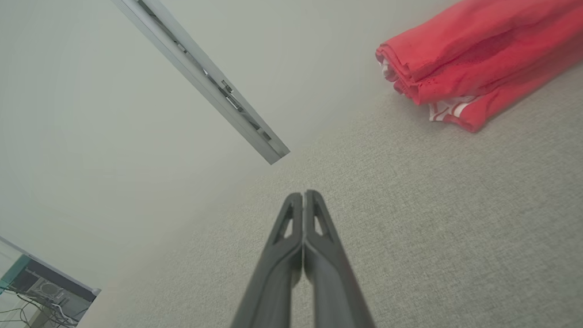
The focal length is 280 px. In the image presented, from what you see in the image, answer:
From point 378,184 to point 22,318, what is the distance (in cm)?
193.4

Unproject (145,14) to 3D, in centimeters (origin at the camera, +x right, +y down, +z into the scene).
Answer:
(-25.9, -26.6, 49.5)

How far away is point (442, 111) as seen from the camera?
264 mm

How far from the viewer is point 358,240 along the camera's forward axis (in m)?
0.231

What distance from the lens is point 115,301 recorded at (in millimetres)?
518

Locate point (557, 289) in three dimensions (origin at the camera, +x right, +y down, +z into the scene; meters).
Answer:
(0.131, 0.062, 0.134)

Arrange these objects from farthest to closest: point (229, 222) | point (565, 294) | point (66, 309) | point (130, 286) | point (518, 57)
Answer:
point (66, 309), point (130, 286), point (229, 222), point (518, 57), point (565, 294)

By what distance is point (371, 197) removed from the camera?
0.257 m

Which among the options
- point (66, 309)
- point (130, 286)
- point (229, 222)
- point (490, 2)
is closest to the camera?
point (490, 2)

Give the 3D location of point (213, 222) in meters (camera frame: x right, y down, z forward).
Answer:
(-0.123, 0.093, 0.460)

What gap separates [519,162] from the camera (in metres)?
0.188

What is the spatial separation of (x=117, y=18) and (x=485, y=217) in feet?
2.022

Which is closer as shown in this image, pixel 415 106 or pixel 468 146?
pixel 468 146

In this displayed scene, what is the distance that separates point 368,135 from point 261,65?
28.8 cm

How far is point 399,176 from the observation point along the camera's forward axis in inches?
9.94

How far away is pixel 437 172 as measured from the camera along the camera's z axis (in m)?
0.228

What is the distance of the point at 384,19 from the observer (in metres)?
0.475

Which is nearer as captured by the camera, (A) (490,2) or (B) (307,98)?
(A) (490,2)

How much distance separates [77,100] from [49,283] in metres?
1.135

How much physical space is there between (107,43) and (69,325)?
1.445m

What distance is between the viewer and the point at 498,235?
16.6 cm

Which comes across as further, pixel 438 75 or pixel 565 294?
pixel 438 75

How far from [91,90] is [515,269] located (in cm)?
72.1
